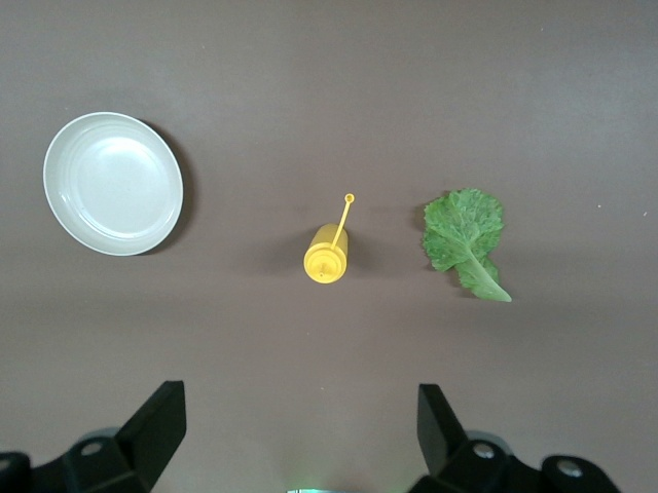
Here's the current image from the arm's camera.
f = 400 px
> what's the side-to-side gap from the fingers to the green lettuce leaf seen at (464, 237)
right by 19.6 cm
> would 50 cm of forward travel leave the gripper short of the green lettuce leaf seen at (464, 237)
nope
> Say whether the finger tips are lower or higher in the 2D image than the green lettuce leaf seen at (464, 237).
lower
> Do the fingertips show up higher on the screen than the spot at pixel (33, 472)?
yep
